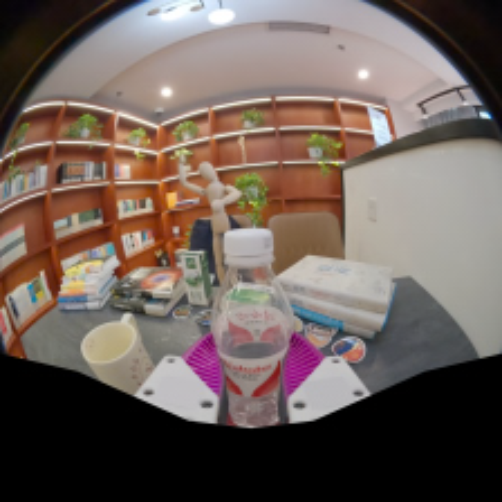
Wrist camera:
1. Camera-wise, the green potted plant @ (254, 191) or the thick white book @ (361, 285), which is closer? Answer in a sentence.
For the green potted plant @ (254, 191) versus the thick white book @ (361, 285), closer to the camera is the thick white book.
